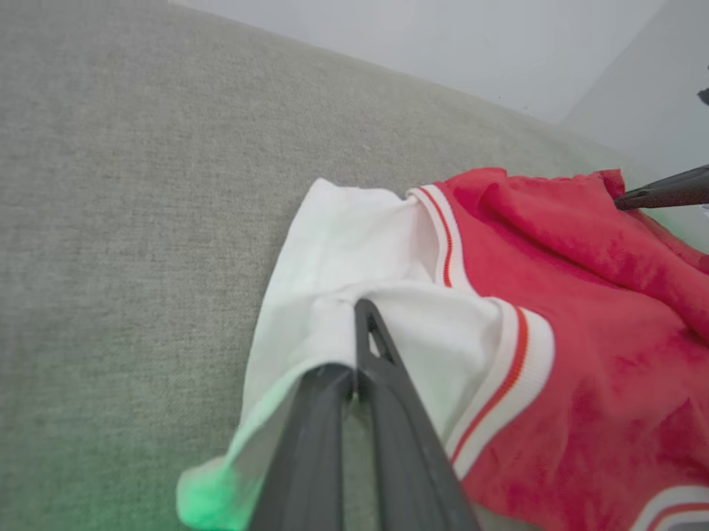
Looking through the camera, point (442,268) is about 15.4 centimetres away.
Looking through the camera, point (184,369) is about 10.9 centimetres away.
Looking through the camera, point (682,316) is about 21.2 centimetres away.
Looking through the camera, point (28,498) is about 8.3 centimetres away.
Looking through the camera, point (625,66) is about 65.7 centimetres away.
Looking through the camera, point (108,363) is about 10.3 centimetres away.
